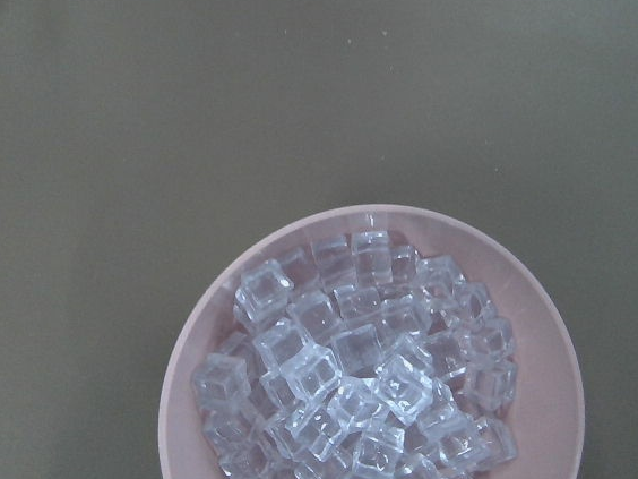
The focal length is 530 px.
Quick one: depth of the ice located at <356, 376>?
27.3 centimeters

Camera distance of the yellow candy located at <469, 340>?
not found

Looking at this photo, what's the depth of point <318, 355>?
27.3 centimeters

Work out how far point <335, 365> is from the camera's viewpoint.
27.2 centimeters

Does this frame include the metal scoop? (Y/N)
N

